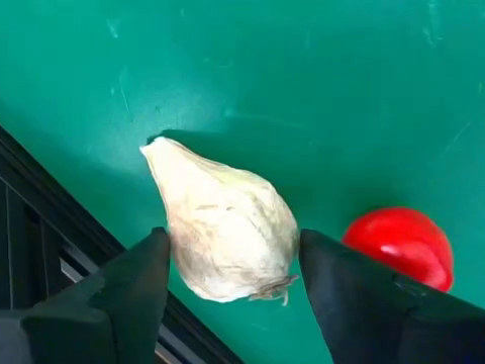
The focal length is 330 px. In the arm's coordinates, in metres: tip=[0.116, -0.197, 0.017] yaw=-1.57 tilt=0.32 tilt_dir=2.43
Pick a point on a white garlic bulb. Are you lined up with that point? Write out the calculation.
White garlic bulb: at (227, 233)
Going straight down, the gripper lands at: (236, 242)
Offset right in the image ~ -0.002 m
Offset up in the image ~ 0.008 m
Image right, in the arm's axes = (cos(yaw), sin(yaw)) = (cos(-1.57), sin(-1.57)) = (0.001, -1.000)
Image up, in the arm's axes = (-sin(yaw), cos(yaw)) = (1.000, 0.001)
Move = offset right * image right + offset up * image up = -0.002 * (0.001, -1.000) + 0.008 * (1.000, 0.001) = (0.008, 0.002) m
Target = tip + move = (0.116, -0.197) + (0.008, 0.002) = (0.124, -0.195) m
Length of the move = sqrt(0.008**2 + 0.002**2) = 0.008 m
Lined up (within 0.02 m)? 0.008 < 0.02, so yes
